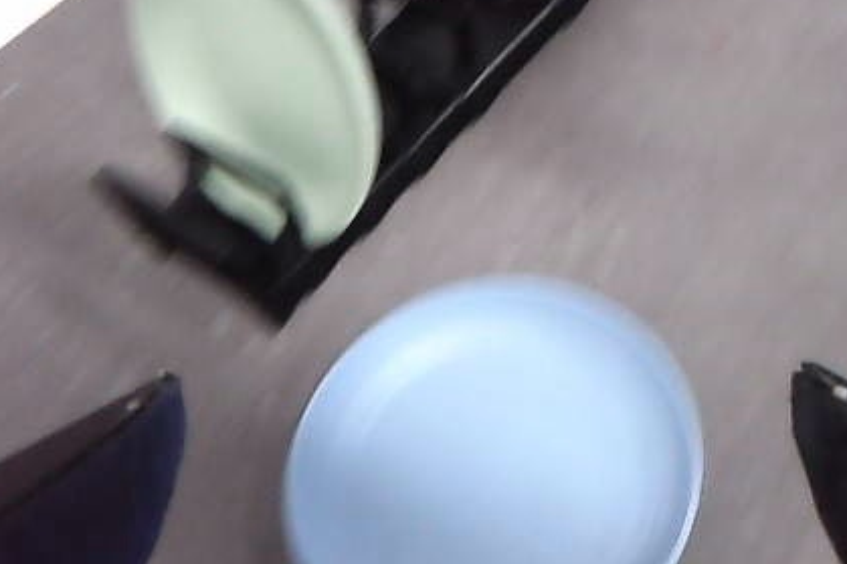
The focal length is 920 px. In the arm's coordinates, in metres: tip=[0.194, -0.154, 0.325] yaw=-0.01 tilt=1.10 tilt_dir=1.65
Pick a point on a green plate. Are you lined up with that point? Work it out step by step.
Green plate: pixel (257, 61)
Spot straight below the gripper: below the picture
Gap right in the picture ≈ -0.175 m
Gap up in the picture ≈ 0.360 m
Picture right, in the arm's axes = (cos(yaw), sin(yaw)) = (cos(-0.01), sin(-0.01)) = (1.000, -0.010)
Picture up, in the arm's axes = (-sin(yaw), cos(yaw)) = (0.010, 1.000)
Move = gap right × picture right + gap up × picture up = -0.175 × (1.000, -0.010) + 0.360 × (0.010, 1.000) = (-0.171, 0.362) m
Target = tip + move = (0.194, -0.154) + (-0.171, 0.362) = (0.023, 0.208) m
Distance to move = √((-0.171)² + 0.362²) = 0.400 m
Lined up (within 0.02 m)? 0.400 ≥ 0.02, so no
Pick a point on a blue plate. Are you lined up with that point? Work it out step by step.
Blue plate: pixel (496, 504)
Spot straight below the gripper: below the picture
Gap right in the picture ≈ -0.054 m
Gap up in the picture ≈ 0.124 m
Picture right, in the arm's axes = (cos(yaw), sin(yaw)) = (cos(-0.01), sin(-0.01)) = (1.000, -0.010)
Picture up, in the arm's axes = (-sin(yaw), cos(yaw)) = (0.010, 1.000)
Move = gap right × picture right + gap up × picture up = -0.054 × (1.000, -0.010) + 0.124 × (0.010, 1.000) = (-0.053, 0.125) m
Target = tip + move = (0.194, -0.154) + (-0.053, 0.125) = (0.141, -0.029) m
Distance to move = √((-0.053)² + 0.125²) = 0.136 m
Lined up (within 0.02 m)? 0.136 ≥ 0.02, so no
